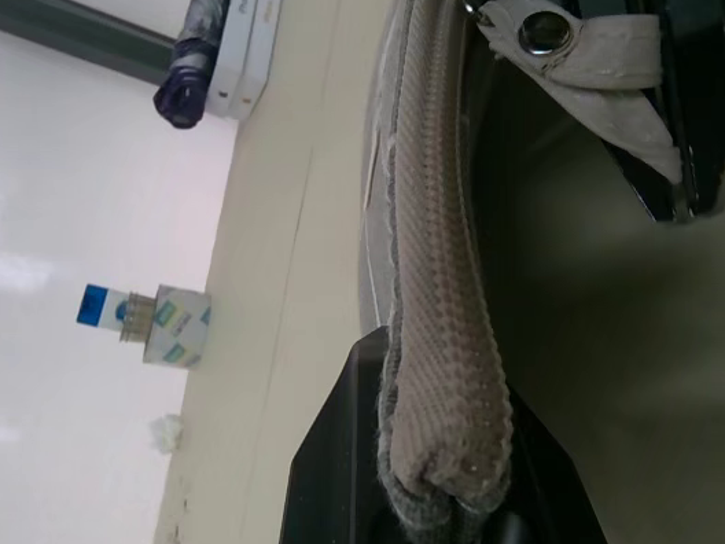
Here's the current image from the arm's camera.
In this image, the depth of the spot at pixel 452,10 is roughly 9.1 cm.
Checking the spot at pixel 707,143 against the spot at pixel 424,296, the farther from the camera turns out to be the spot at pixel 707,143.
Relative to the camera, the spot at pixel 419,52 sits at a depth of 8.5 cm.
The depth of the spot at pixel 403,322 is 6.4 cm.
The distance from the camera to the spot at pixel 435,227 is 6.7 cm.
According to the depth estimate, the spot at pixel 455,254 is 6.6 cm from the camera.
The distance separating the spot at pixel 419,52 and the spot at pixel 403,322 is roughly 4.5 cm.
